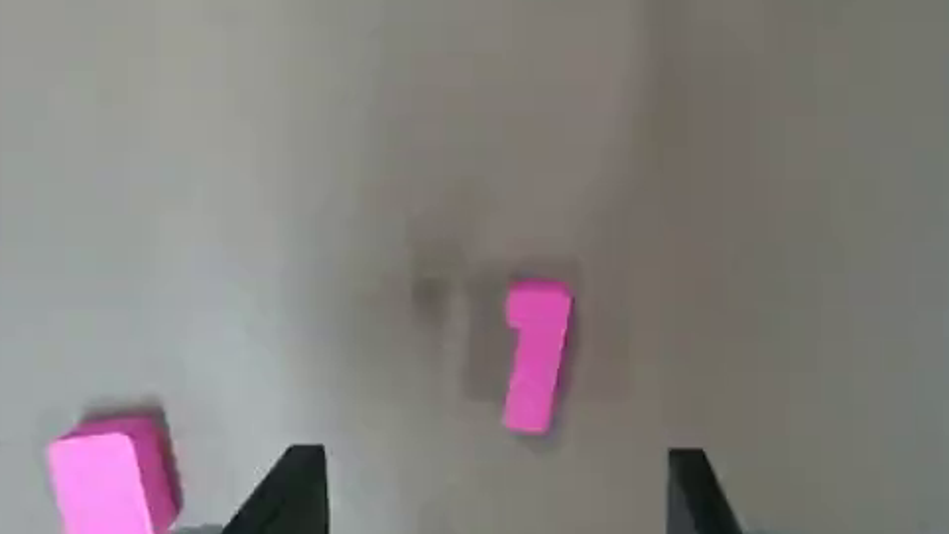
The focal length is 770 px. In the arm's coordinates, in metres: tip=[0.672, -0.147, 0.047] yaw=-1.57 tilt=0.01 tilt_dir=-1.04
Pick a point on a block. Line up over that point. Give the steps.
Block: pixel (109, 485)
Where the gripper would land: (508, 410)
Gap right in the image ≈ -0.105 m
Gap up in the image ≈ -0.021 m
Image right, in the arm's axes = (cos(yaw), sin(yaw)) = (cos(-1.57), sin(-1.57)) = (0.001, -1.000)
Image up, in the arm's axes = (-sin(yaw), cos(yaw)) = (1.000, 0.001)
Move = gap right * image right + gap up * image up = -0.105 * (0.001, -1.000) + (-0.021) * (1.000, 0.001) = (-0.021, 0.105) m
New position = tip + move = (0.672, -0.147) + (-0.021, 0.105) = (0.651, -0.042) m
Distance to move = sqrt((-0.021)^2 + 0.105^2) = 0.107 m
Lined up before the move (within 0.02 m)? 0.107 >= 0.02, so no
